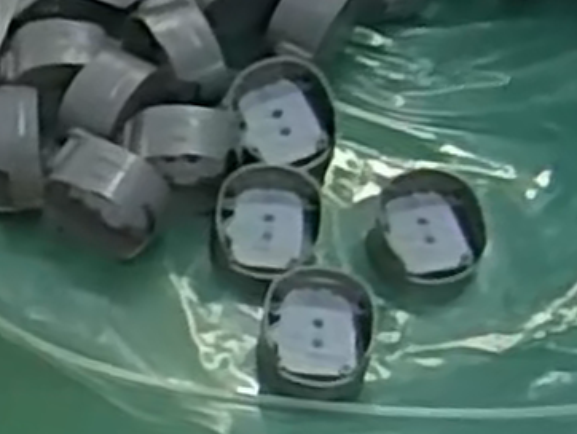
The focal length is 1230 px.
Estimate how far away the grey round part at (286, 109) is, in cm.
30.0
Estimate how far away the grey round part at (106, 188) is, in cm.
28.7
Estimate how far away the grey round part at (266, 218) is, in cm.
29.0
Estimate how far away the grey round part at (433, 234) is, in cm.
29.1
